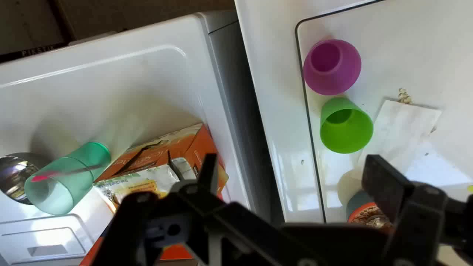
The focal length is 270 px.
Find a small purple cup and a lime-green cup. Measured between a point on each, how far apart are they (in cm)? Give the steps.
Small purple cup: at (341, 79), depth ≈ 41.0 cm
Lime-green cup: at (346, 133), depth ≈ 45.2 cm
Difference in the image plane ≈ 8.4 cm
Depth difference = 45.2 − 41.0 = 4.2 cm
Straight-line distance = √(difference in the image plane² + depth difference²) = √(8.4² + 4.2²) = 9.4 cm
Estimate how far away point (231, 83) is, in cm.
54.6
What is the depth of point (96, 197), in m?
0.64
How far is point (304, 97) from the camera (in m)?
0.48
